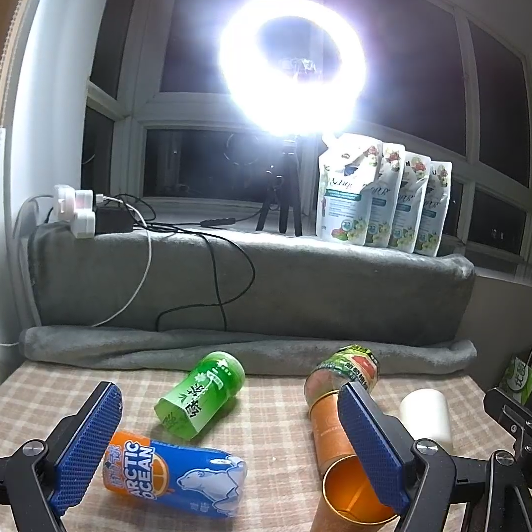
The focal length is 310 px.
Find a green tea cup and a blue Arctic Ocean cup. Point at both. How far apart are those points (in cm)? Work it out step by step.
Green tea cup: pixel (201, 401), depth ~ 33.1 cm
Blue Arctic Ocean cup: pixel (177, 478), depth ~ 22.2 cm
Offset in the image plane ~ 3.7 cm
Depth offset = 33.1 - 22.2 = 10.9 cm
Distance = sqrt(offset in the image plane**2 + depth offset**2) = sqrt(3.7**2 + 10.9**2) = 11.5 cm
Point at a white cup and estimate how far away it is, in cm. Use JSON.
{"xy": [427, 413], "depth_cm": 28.6}
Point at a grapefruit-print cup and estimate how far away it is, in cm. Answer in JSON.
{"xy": [345, 369], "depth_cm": 34.6}
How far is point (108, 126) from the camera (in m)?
0.936
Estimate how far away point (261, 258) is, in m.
0.450
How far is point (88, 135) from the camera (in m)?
0.858
